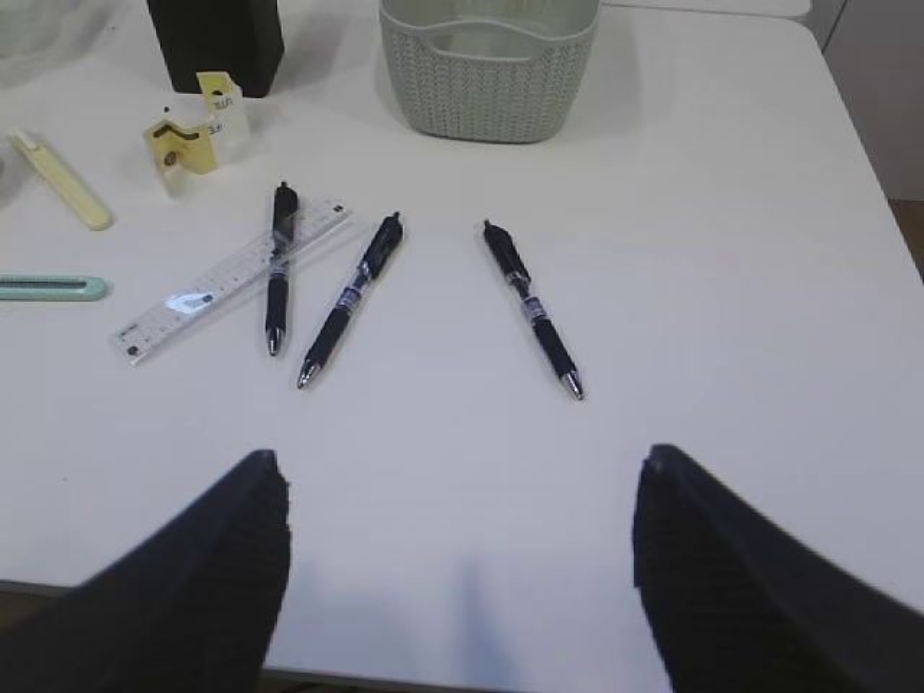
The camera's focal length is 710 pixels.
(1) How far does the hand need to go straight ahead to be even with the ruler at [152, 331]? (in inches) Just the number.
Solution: 10.9
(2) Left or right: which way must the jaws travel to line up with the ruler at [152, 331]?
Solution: left
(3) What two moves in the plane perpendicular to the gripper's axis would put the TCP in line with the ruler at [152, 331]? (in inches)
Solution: left 6.8 and down 4.1
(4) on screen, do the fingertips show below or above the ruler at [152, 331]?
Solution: below
